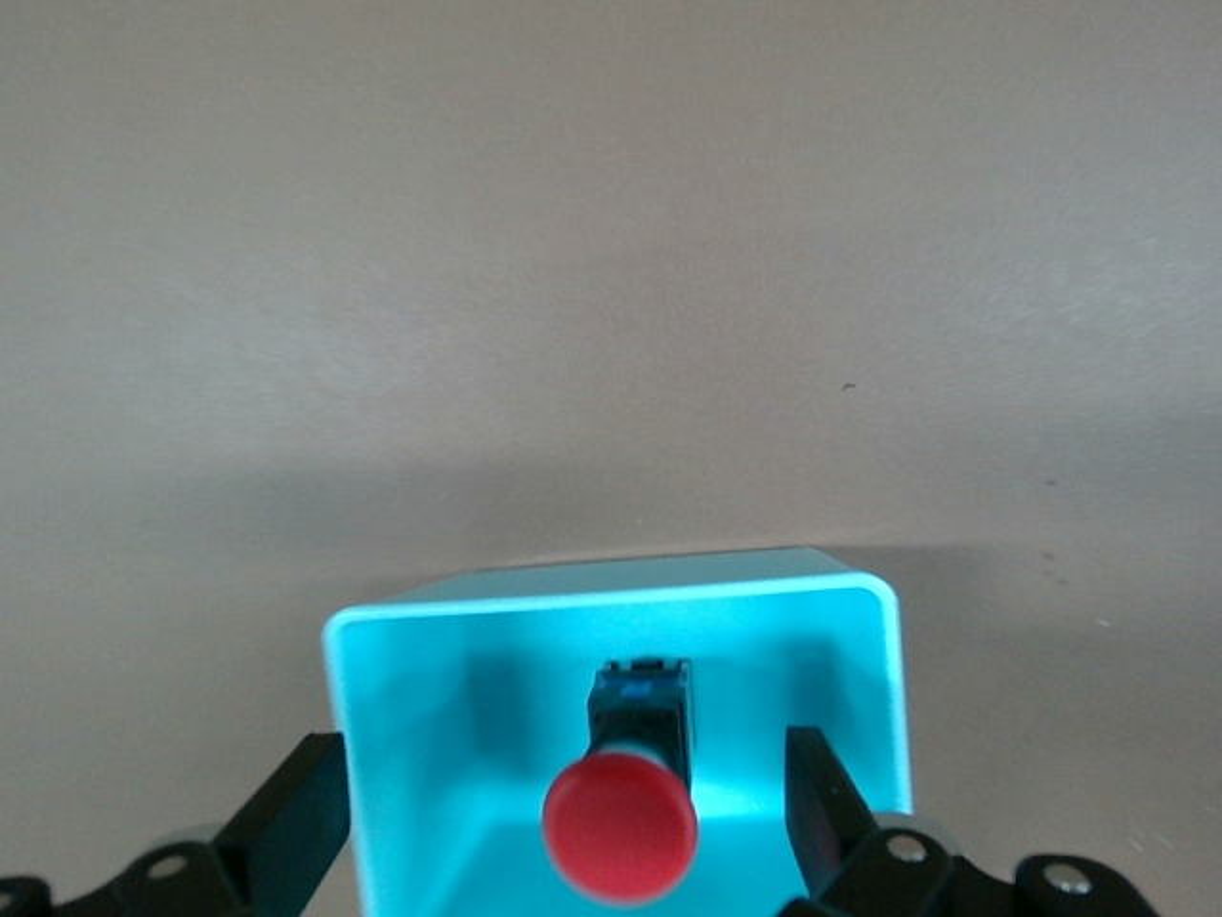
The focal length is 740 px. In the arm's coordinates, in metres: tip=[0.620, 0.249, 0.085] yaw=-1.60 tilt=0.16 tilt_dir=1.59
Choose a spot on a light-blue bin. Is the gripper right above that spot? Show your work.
Light-blue bin: pixel (461, 677)
Going straight down, the gripper lands at: (630, 623)
Offset right in the picture ≈ -0.057 m
Offset up in the picture ≈ -0.019 m
Picture right, in the arm's axes = (cos(yaw), sin(yaw)) = (cos(-1.60), sin(-1.60)) = (-0.029, -1.000)
Picture up, in the arm's axes = (-sin(yaw), cos(yaw)) = (1.000, -0.029)
Move = offset right × picture right + offset up × picture up = -0.057 × (-0.029, -1.000) + (-0.019) × (1.000, -0.029) = (-0.017, 0.058) m
Target = tip + move = (0.620, 0.249) + (-0.017, 0.058) = (0.603, 0.307) m
Length of the move = √((-0.017)² + 0.058²) = 0.060 m
Lined up (within 0.02 m)? 0.060 ≥ 0.02, so no
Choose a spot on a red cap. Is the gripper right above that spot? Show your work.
Red cap: pixel (621, 830)
Going straight down, the gripper lands at: (630, 623)
Offset right in the picture ≈ 0.010 m
Offset up in the picture ≈ -0.027 m
Picture right, in the arm's axes = (cos(yaw), sin(yaw)) = (cos(-1.60), sin(-1.60)) = (-0.029, -1.000)
Picture up, in the arm's axes = (-sin(yaw), cos(yaw)) = (1.000, -0.029)
Move = offset right × picture right + offset up × picture up = 0.010 × (-0.029, -1.000) + (-0.027) × (1.000, -0.029) = (-0.027, -0.009) m
Target = tip + move = (0.620, 0.249) + (-0.027, -0.009) = (0.593, 0.240) m
Length of the move = √((-0.027)² + (-0.009)²) = 0.028 m
Lined up (within 0.02 m)? 0.028 ≥ 0.02, so no
